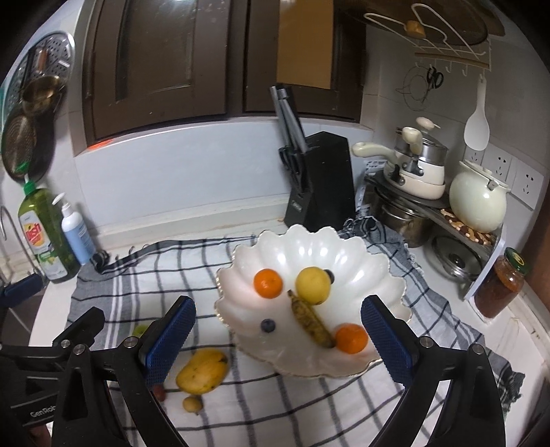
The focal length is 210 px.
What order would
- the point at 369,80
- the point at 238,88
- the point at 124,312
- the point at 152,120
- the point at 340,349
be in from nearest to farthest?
the point at 340,349
the point at 124,312
the point at 152,120
the point at 238,88
the point at 369,80

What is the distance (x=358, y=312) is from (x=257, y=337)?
0.168 metres

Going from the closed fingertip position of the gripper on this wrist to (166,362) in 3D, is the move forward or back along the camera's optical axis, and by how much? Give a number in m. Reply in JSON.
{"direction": "back", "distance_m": 0.059}

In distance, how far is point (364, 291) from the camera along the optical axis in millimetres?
342

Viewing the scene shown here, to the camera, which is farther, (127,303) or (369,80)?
(369,80)

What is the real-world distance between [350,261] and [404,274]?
0.135 m

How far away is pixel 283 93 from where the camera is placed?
309 millimetres

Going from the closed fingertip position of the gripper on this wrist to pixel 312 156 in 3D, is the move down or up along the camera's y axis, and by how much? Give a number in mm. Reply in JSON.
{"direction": "up", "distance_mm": 186}

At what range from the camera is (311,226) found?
46.8 centimetres

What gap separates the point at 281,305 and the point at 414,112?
604 millimetres

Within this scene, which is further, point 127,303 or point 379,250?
point 379,250

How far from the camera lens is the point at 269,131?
435 mm

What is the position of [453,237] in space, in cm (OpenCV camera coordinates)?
(48.8, 0.4, 44.2)

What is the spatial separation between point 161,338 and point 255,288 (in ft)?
0.862

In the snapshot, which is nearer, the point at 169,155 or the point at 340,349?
the point at 340,349

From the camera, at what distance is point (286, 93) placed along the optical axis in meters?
0.309

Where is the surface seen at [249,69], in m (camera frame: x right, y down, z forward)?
(-0.068, -0.394, 0.384)

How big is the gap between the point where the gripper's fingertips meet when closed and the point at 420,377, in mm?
95

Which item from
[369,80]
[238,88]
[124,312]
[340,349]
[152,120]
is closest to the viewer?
[340,349]

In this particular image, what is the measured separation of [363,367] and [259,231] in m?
0.386

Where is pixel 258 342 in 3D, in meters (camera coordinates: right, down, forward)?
(-0.026, 0.144, 0.261)

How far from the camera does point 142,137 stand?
338 mm

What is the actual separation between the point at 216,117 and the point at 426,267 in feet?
1.987

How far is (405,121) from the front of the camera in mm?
479

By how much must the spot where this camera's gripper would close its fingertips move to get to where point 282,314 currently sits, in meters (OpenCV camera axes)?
(0.005, 0.084, 0.186)

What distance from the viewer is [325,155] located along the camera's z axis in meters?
0.384

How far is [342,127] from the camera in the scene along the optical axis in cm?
49.0
